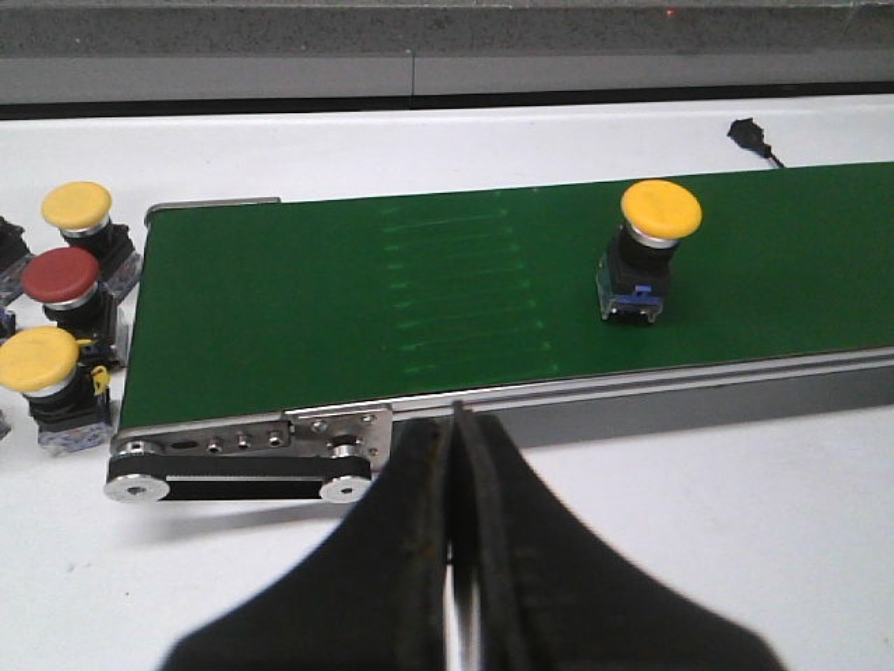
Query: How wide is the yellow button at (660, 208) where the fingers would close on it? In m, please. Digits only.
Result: 0.038
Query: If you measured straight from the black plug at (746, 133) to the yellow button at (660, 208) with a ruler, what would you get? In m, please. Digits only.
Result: 0.331
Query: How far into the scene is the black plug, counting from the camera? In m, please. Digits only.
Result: 0.615
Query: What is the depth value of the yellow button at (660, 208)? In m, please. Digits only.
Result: 0.344
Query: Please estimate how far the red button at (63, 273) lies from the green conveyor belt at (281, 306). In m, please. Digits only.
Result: 0.117
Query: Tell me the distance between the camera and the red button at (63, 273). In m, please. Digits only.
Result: 0.375
